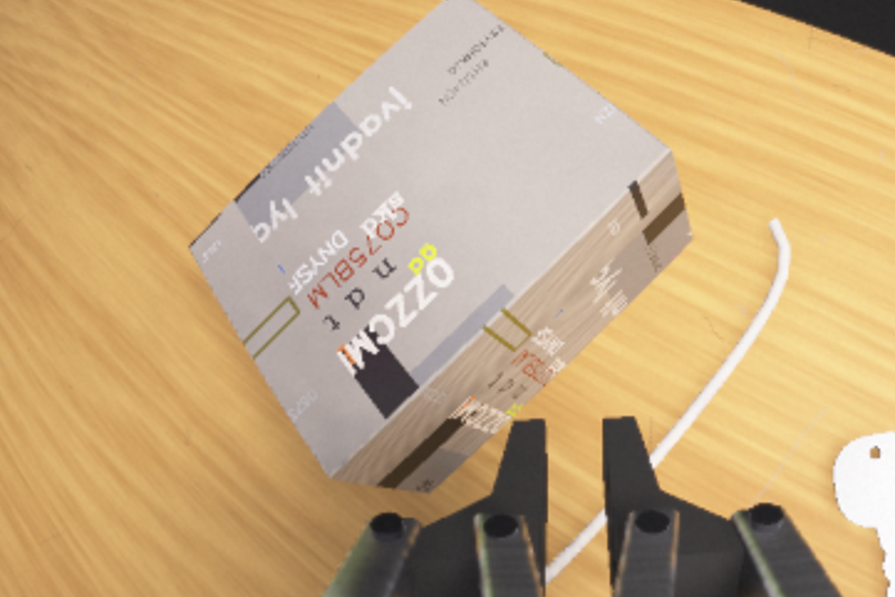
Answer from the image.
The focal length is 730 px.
Per the wrist feed, pointing the jaws at the key needs a move down.
Per the wrist feed, pointing the jaws at the spot at pixel (271, 494) needs a move down.
Per the wrist feed, pointing the jaws at the spot at pixel (30, 471) needs a move down.
